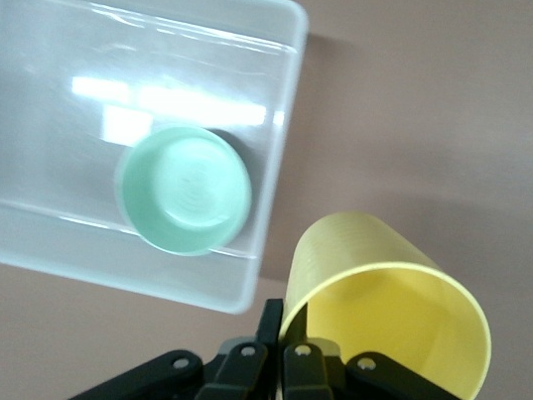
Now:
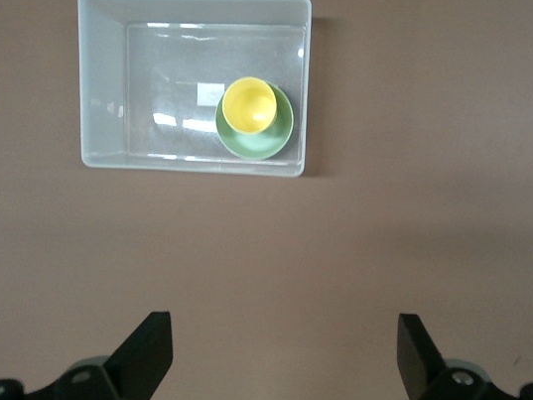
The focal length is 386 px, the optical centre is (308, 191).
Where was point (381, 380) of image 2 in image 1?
out of view
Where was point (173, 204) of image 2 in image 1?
[46, 284]
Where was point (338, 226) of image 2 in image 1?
hidden
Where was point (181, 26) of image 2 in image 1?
[91, 6]
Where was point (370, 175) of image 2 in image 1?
hidden
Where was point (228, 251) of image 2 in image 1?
[124, 364]
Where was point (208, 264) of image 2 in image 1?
[92, 378]
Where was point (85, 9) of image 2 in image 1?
out of view
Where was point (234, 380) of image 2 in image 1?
out of view
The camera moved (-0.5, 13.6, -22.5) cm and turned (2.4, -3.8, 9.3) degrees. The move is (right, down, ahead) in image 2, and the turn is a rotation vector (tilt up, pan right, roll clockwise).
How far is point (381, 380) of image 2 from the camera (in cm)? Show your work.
Same point in image 1: out of view, so can't triangulate
Depth by eye: about 66.0 cm
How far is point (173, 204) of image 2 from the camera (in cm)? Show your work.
Same point in image 1: (46, 284)
Lens distortion: small
Without the rotation = (46, 284) rotated by (-2.4, 3.8, -9.3) degrees = (98, 335)
Parallax in y = 335 - 204 = 131 px
Pixels from centre = 335 - 191 = 144 px
Depth = (focal length * move down - pixels from centre * move ahead) / parallax = (386 * 13.6 - 144 * (-22.5)) / 131 = (5249.6 - (-3240)) / 131 = 8489.6 / 131 = 64.8 cm
